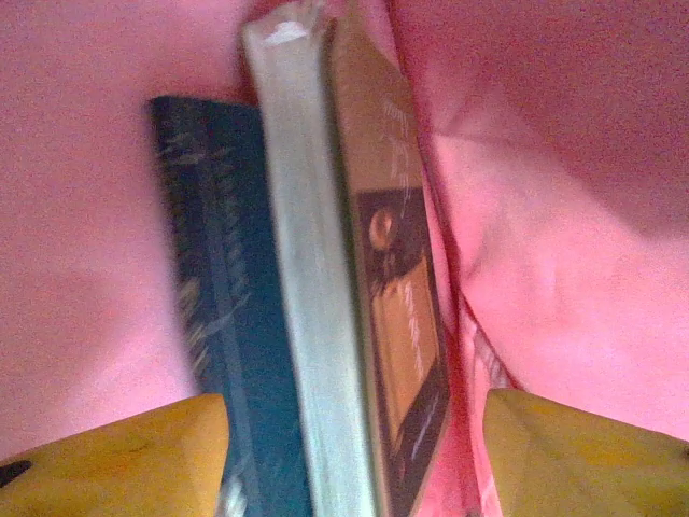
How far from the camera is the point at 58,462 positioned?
0.07 meters

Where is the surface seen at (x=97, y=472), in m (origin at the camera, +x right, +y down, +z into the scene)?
(-0.039, 0.033, 0.064)

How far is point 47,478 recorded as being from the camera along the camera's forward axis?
2.39 inches

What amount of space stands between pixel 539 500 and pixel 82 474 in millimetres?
72

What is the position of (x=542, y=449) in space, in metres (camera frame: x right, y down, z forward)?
(0.031, 0.030, 0.066)

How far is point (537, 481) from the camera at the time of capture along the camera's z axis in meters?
0.07

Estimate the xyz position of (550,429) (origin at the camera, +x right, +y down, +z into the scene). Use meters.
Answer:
(0.035, 0.029, 0.071)

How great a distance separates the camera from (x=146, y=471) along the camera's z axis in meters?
0.06

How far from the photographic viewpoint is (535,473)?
0.226ft

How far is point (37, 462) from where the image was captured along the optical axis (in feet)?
0.21

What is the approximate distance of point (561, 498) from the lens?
0.06 m

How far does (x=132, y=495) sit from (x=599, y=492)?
0.06 metres

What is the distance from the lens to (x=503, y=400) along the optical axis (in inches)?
3.26

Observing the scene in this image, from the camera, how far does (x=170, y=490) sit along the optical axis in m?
0.07
